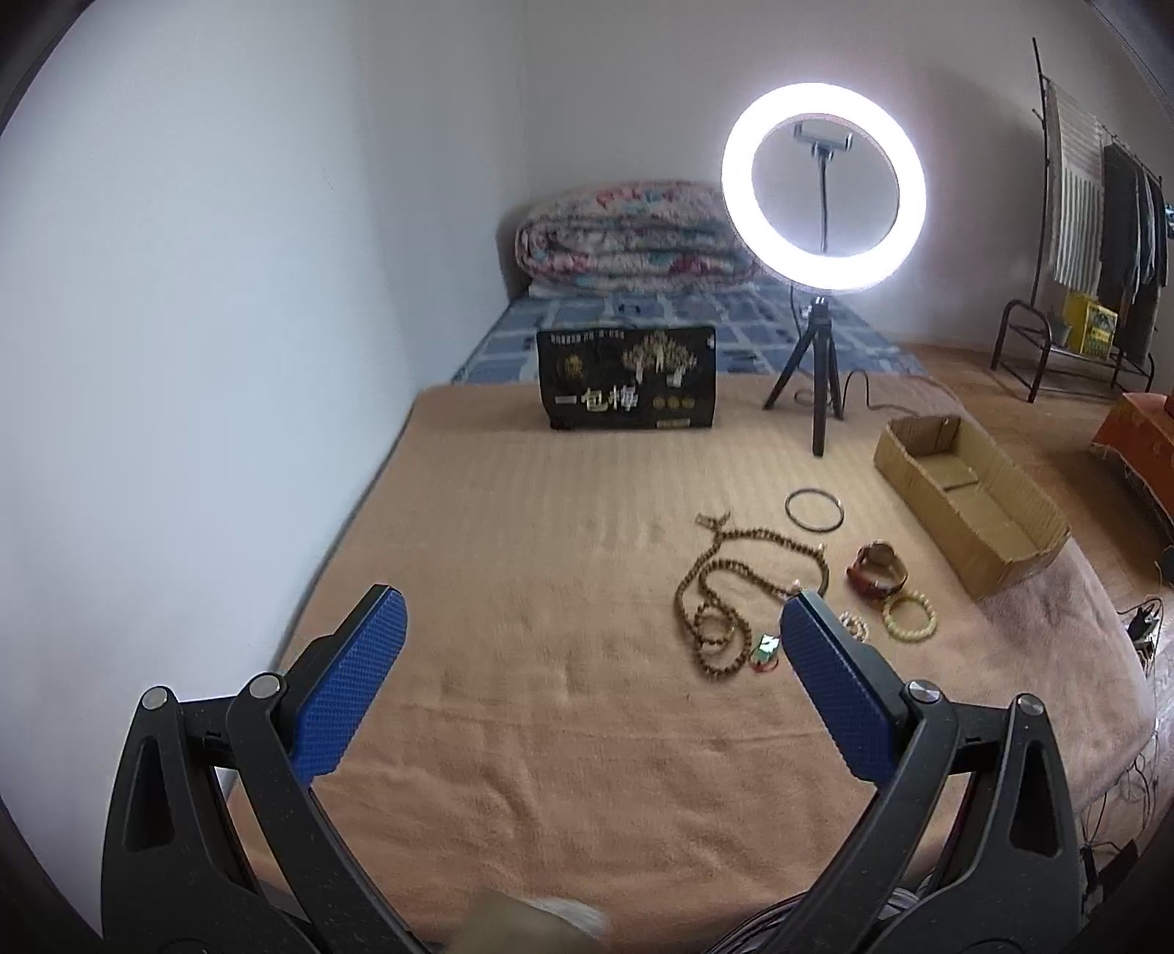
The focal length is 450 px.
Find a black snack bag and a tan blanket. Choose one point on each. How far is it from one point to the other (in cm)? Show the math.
Black snack bag: at (646, 379), depth ~ 59.1 cm
Tan blanket: at (544, 743), depth ~ 28.9 cm
Difference across the image ~ 33.9 cm
Depth difference = 59.1 - 28.9 = 30.2 cm
Straight-line distance = sqrt(difference across the image**2 + depth difference**2) = sqrt(33.9**2 + 30.2**2) = 45.4 cm
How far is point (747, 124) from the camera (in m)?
0.37
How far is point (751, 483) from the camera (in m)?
0.51
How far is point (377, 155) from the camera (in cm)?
50.6
